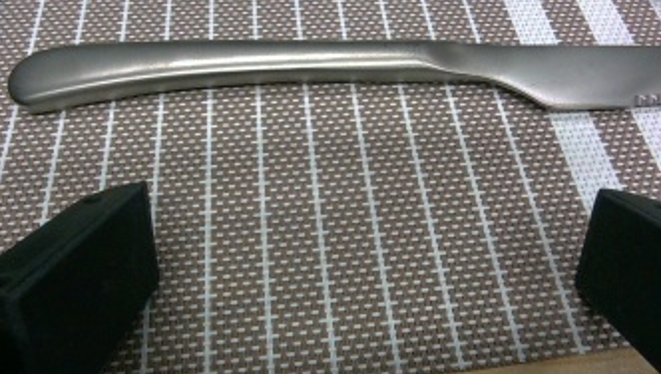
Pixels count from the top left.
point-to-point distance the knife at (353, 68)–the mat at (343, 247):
4.9 centimeters
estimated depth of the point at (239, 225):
10.1 centimeters
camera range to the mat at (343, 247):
9.9 centimeters
